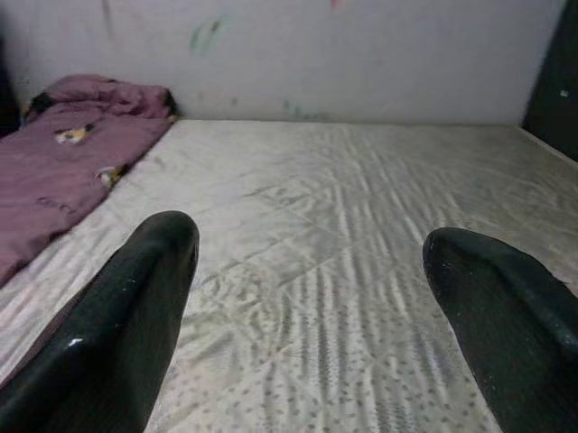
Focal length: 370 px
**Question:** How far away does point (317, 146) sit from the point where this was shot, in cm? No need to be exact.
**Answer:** 109 cm

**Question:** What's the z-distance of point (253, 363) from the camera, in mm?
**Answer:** 482 mm

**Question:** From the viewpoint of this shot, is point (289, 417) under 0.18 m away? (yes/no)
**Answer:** no

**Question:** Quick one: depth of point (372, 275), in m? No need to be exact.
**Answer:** 0.63 m

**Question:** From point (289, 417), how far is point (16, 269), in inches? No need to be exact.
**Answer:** 21 in

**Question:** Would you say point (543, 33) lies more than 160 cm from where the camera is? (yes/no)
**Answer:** no

